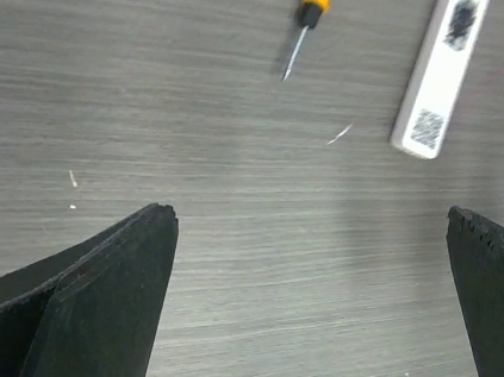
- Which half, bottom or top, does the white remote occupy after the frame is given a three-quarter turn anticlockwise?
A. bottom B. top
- A
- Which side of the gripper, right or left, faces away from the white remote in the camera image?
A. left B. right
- A
